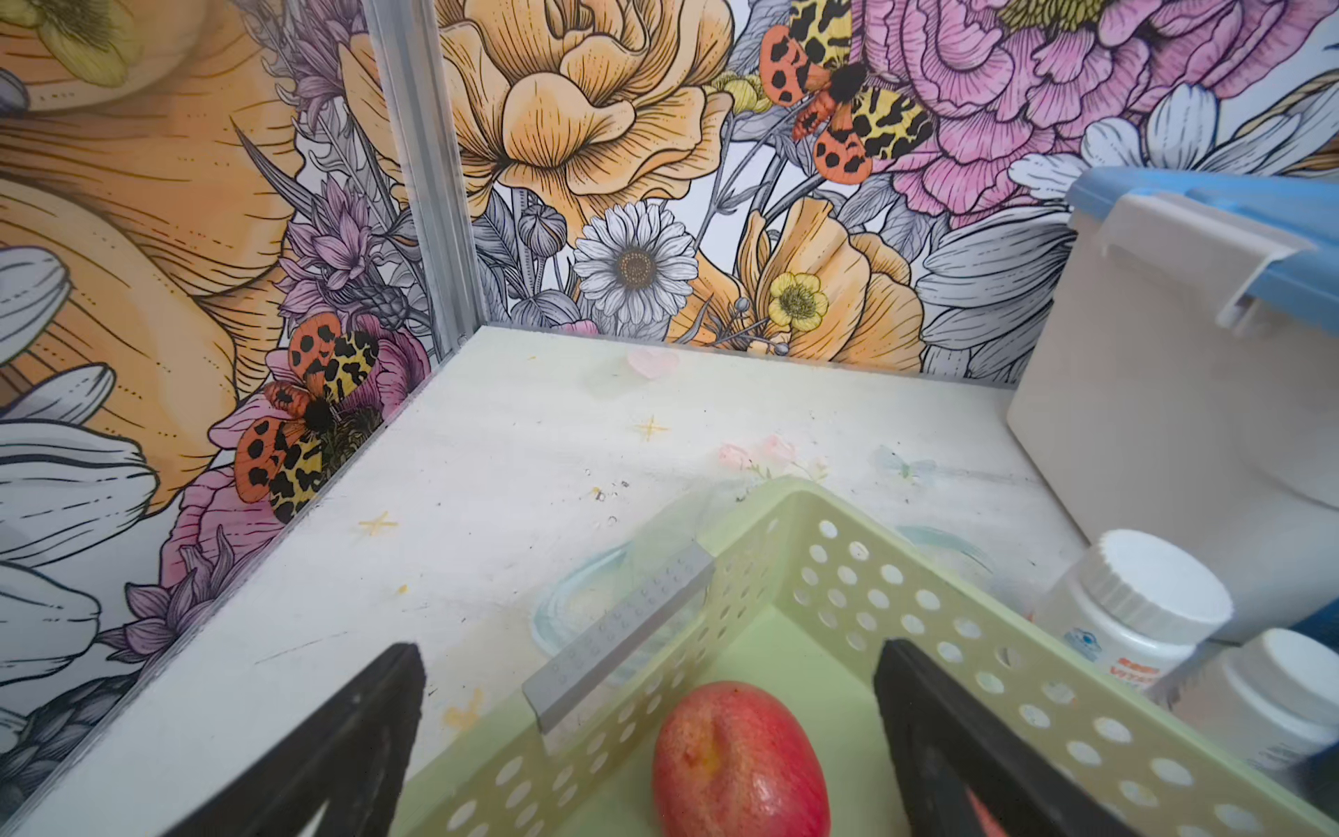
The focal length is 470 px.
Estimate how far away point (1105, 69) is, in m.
0.347
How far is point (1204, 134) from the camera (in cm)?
36.4
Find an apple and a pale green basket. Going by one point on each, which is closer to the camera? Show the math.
Apple: pixel (736, 774), depth ≈ 14.7 cm
Pale green basket: pixel (820, 585), depth ≈ 22.0 cm
Compare the depths: 14.7 < 22.0
Answer: apple
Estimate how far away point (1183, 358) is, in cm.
23.3
